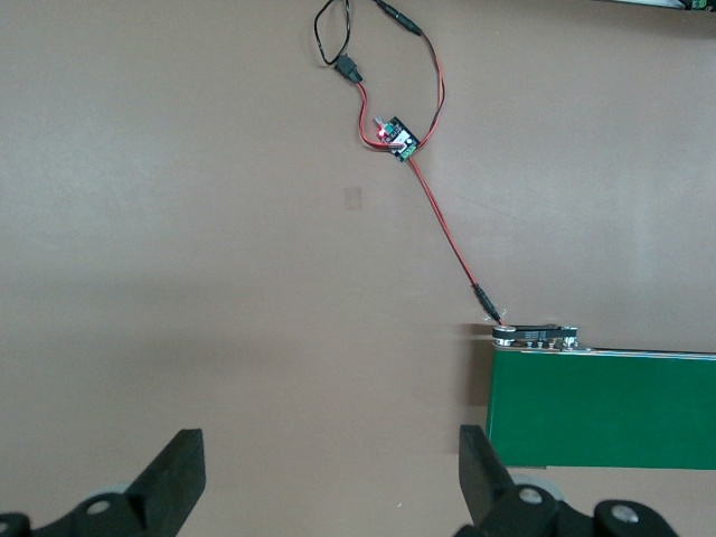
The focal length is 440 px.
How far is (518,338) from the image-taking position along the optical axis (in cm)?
53.8

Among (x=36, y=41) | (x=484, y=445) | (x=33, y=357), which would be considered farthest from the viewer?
(x=33, y=357)

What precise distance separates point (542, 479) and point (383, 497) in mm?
232

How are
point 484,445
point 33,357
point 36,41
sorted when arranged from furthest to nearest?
point 33,357 > point 36,41 > point 484,445

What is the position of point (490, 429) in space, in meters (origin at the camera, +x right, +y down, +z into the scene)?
(0.163, 0.197, 0.546)

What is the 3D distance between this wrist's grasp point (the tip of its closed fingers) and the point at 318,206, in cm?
43.3

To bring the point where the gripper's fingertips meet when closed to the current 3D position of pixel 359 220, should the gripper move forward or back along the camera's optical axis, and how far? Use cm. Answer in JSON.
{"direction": "forward", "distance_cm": 40.9}

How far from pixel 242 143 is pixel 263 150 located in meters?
0.028

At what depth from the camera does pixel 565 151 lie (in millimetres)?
579

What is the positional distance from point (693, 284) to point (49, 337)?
0.883 metres

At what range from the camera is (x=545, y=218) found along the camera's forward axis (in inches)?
23.12

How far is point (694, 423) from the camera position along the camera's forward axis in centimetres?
55.5

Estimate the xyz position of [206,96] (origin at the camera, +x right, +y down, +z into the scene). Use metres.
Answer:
(-0.196, -0.223, 0.545)

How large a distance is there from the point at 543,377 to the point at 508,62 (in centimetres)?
40.9

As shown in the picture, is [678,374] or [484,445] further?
[678,374]

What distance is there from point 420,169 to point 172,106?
0.325m

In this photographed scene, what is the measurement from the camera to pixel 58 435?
577 mm

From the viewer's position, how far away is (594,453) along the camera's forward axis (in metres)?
0.551

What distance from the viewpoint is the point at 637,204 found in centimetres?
59.3

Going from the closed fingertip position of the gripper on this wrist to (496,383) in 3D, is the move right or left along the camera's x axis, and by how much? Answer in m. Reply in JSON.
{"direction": "right", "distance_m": 0.178}

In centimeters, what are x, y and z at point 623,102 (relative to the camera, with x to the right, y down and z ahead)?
(35.2, -23.0, 57.7)

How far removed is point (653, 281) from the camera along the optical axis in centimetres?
60.6

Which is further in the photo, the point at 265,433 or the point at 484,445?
the point at 265,433

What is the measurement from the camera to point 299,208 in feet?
1.858

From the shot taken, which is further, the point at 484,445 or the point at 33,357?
the point at 33,357

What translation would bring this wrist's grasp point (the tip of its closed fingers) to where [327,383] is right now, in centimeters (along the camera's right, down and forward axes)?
(-3.7, 8.8, 42.9)

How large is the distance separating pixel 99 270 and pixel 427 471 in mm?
525
